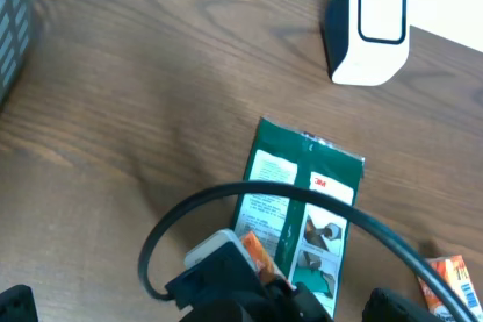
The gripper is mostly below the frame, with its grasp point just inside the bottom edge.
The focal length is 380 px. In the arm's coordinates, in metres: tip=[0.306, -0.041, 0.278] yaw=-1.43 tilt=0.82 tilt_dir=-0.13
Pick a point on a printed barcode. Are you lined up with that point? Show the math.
Printed barcode: pixel (467, 288)
Going straight down, the gripper lands at: (113, 302)
Error right in the image: about 0.369 m
Error up in the image: about 0.015 m
Image right, in the arm's axes = (cos(yaw), sin(yaw)) = (cos(-1.43), sin(-1.43)) = (0.140, -0.990)
Image up, in the arm's axes = (-sin(yaw), cos(yaw)) = (0.990, 0.140)
Move = error right * image right + error up * image up = 0.369 * (0.140, -0.990) + 0.015 * (0.990, 0.140) = (0.067, -0.363) m
New position = tip + move = (0.306, -0.041) + (0.067, -0.363) = (0.373, -0.404) m
Distance to move = sqrt(0.067^2 + (-0.363)^2) = 0.369 m
Lined up (within 0.02 m)? 0.369 >= 0.02, so no
